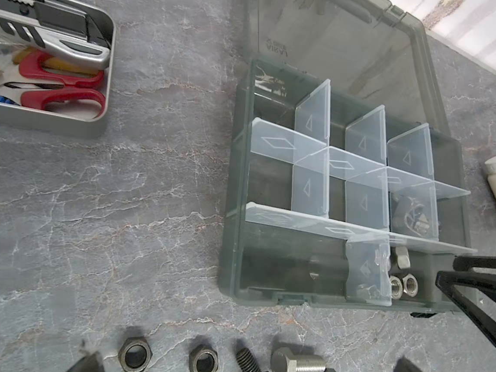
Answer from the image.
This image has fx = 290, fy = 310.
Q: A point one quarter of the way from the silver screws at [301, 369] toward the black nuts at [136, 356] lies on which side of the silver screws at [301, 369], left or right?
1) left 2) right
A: 1
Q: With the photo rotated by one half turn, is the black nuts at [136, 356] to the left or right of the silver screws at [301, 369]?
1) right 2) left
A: 1
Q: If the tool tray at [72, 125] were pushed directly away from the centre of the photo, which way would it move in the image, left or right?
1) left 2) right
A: 1
